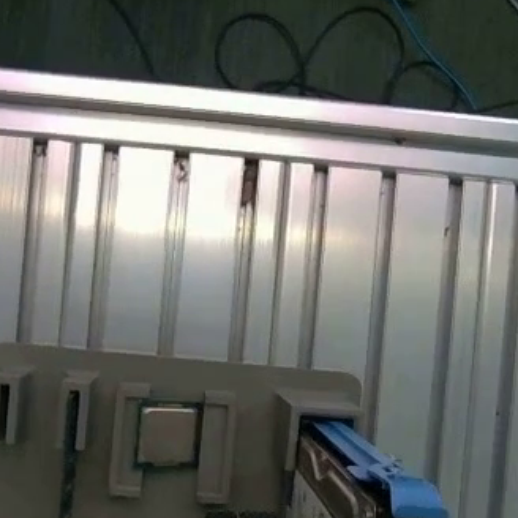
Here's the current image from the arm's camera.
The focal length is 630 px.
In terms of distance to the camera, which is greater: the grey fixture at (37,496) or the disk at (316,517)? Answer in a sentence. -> Out of the grey fixture at (37,496) and the disk at (316,517), the one further from the camera is the grey fixture.
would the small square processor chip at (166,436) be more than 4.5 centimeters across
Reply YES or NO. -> NO.
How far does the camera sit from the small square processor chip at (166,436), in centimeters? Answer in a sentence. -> In this image, the depth of the small square processor chip at (166,436) is roughly 33.6 centimeters.
